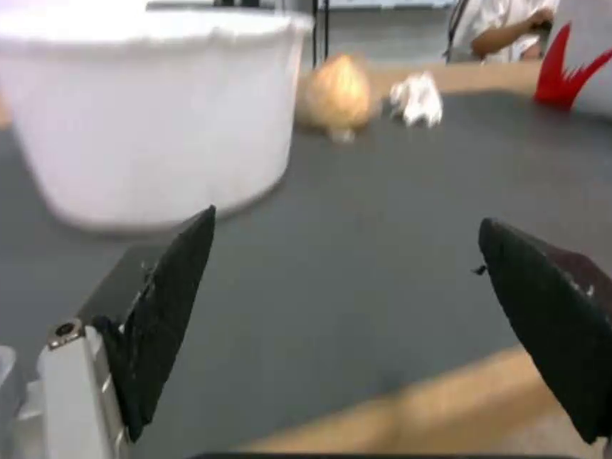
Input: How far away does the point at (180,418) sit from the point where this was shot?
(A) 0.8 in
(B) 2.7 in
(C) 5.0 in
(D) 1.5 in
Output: (C)
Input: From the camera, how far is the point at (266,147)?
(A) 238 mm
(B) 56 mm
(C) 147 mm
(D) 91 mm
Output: (A)
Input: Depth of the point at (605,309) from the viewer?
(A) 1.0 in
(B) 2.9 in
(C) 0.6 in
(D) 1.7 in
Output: (B)
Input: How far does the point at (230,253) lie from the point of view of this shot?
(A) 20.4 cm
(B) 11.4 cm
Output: (A)
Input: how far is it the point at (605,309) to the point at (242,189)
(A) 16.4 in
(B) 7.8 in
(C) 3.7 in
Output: (B)
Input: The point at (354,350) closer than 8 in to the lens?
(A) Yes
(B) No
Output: (A)
